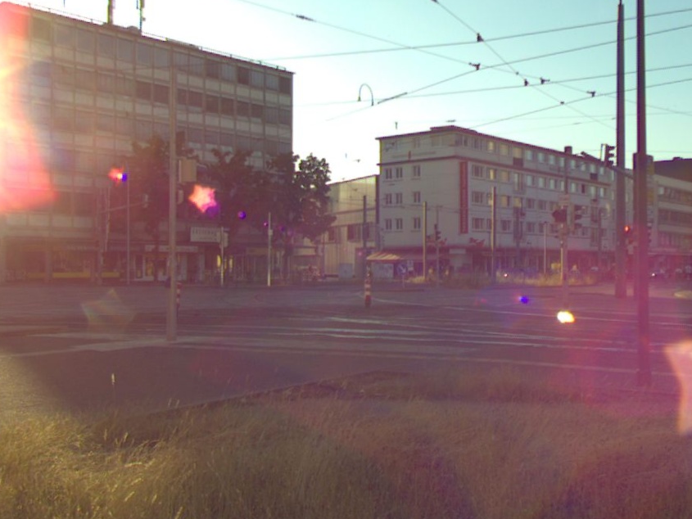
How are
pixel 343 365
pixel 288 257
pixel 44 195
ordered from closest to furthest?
pixel 343 365 < pixel 44 195 < pixel 288 257

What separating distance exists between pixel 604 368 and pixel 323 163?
208ft

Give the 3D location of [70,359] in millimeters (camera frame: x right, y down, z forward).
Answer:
(-3809, 1344, 11199)

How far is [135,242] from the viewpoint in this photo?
214 ft

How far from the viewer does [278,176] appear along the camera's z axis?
234ft

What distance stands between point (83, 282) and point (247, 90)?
23.9 meters

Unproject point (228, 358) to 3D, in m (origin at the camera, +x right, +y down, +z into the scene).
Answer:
(-1.65, 1.34, 11.39)

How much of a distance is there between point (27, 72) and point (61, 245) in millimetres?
12499

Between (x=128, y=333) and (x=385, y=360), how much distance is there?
22.7ft

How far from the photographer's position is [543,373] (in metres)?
10.0

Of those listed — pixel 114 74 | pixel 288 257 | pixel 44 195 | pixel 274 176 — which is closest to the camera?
pixel 44 195

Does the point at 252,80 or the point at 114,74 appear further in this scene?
the point at 252,80

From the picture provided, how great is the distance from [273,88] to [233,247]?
15.6 m

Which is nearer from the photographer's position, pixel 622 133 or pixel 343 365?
pixel 343 365

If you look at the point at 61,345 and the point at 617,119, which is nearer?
the point at 61,345

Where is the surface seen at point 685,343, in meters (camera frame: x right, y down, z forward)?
(5.84, 1.40, 14.41)

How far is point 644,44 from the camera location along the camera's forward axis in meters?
8.97

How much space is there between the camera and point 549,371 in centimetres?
1014

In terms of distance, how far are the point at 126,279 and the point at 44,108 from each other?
14.5 metres

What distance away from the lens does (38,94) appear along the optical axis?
5875 centimetres

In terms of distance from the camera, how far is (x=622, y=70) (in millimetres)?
38185

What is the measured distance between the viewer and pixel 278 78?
77.6 meters

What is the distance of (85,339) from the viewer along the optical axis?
14.2m
